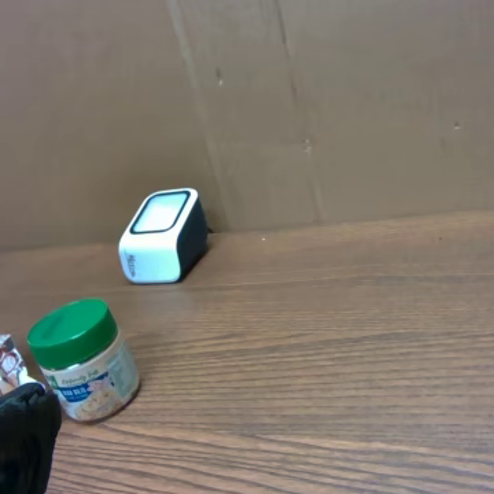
A scan reads the image's pixels row by row starting from the bottom. Which does it reach first, the white barcode scanner or the green-lidded jar?
The green-lidded jar.
If this image loads line by line from the bottom up, which of the green-lidded jar or the white barcode scanner appears on screen first?
The green-lidded jar.
